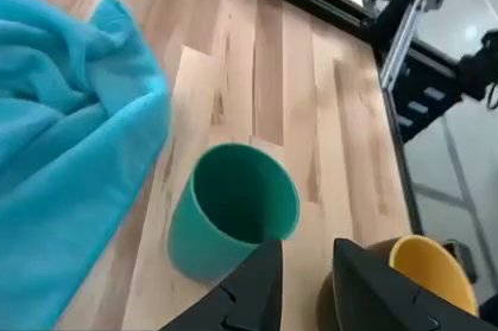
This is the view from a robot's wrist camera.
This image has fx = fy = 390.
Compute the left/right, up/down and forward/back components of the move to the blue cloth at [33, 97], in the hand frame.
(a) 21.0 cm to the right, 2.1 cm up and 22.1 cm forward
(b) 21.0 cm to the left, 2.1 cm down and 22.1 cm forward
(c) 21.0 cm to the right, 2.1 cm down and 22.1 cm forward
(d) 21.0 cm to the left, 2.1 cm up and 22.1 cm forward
d
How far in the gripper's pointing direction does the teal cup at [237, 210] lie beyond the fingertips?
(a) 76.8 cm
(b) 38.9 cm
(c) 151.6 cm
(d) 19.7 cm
d
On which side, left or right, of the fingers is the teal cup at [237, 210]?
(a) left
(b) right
a
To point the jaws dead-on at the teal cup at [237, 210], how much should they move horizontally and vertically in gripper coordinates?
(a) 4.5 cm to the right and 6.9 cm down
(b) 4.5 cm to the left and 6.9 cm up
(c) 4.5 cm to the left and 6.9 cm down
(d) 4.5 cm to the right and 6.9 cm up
c
